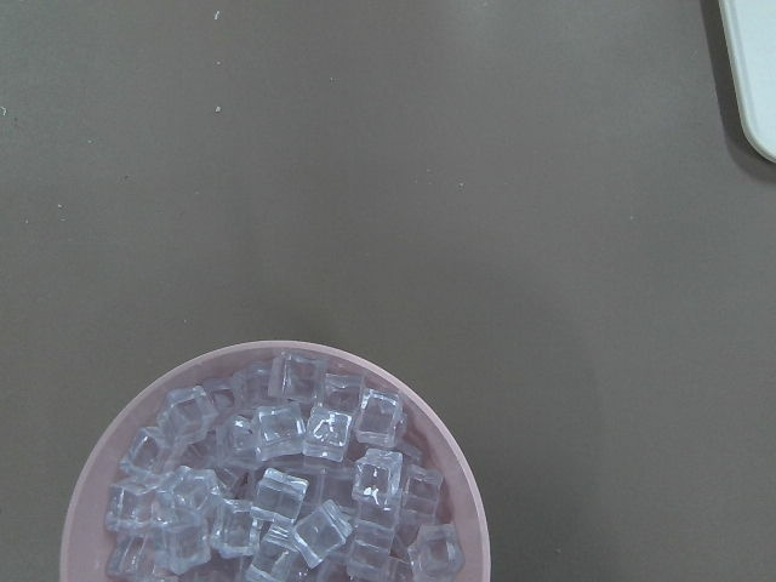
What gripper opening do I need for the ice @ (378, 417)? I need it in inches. Looks like 0.8 inches.
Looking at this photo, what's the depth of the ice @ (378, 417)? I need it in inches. Maybe 11.5 inches.
